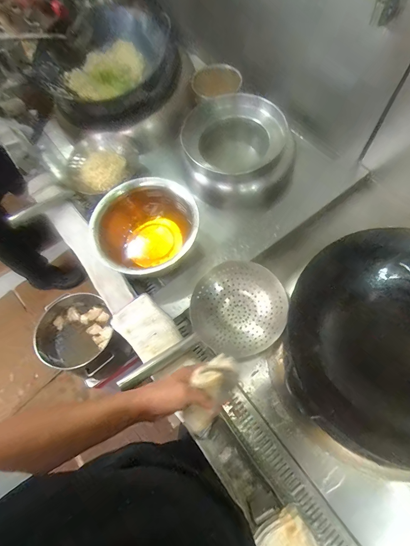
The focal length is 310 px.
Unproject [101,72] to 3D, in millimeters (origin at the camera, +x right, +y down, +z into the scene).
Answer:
(-393, -766, 1168)

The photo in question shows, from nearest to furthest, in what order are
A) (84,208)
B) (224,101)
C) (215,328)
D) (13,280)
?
1. (215,328)
2. (224,101)
3. (84,208)
4. (13,280)

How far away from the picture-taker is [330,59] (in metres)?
0.98

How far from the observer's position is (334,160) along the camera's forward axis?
1.09 m

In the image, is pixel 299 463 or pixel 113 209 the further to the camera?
pixel 113 209

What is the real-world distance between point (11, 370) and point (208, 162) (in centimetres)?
157.2

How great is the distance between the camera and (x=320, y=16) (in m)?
0.92

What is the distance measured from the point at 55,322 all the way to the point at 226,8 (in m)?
1.34

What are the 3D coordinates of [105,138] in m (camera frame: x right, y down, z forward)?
(-0.337, -0.454, 1.034)

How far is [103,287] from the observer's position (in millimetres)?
846

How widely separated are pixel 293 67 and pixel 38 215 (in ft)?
3.33

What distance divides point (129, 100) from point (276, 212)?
0.63 metres

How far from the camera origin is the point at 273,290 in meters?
0.79

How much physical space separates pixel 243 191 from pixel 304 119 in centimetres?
44.4

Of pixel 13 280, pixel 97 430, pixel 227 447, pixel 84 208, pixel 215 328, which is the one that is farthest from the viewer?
pixel 13 280

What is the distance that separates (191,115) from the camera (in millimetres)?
951

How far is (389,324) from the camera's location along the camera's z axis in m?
0.67

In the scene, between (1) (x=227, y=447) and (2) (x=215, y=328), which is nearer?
(1) (x=227, y=447)

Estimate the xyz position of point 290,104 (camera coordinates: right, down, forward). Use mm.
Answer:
(321, -635, 1148)

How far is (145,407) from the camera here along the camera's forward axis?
1.640ft

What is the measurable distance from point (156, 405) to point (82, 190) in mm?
830

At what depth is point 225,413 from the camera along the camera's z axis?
76.4 cm

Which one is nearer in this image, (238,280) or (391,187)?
(238,280)
